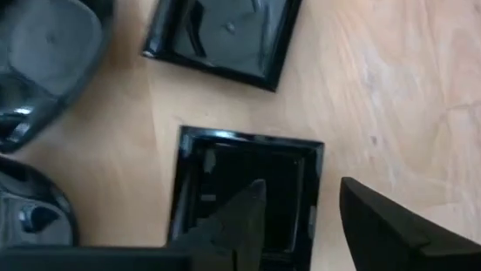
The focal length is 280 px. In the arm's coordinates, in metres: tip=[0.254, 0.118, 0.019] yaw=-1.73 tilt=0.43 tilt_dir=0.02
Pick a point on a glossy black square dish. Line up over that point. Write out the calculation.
Glossy black square dish: pixel (220, 31)
Going straight down, the gripper lands at: (299, 183)
Gap right in the picture ≈ -0.037 m
Gap up in the picture ≈ 0.070 m
Picture right, in the arm's axes = (cos(yaw), sin(yaw)) = (cos(-1.73), sin(-1.73)) = (-0.159, -0.987)
Picture up, in the arm's axes = (-sin(yaw), cos(yaw)) = (0.987, -0.159)
Move = gap right × picture right + gap up × picture up = -0.037 × (-0.159, -0.987) + 0.070 × (0.987, -0.159) = (0.075, 0.025) m
Goal = tip + move = (0.254, 0.118) + (0.075, 0.025) = (0.329, 0.143) m
Distance to move = √(0.075² + 0.025²) = 0.079 m
Already lined up (within 0.02 m)? 0.079 ≥ 0.02, so no
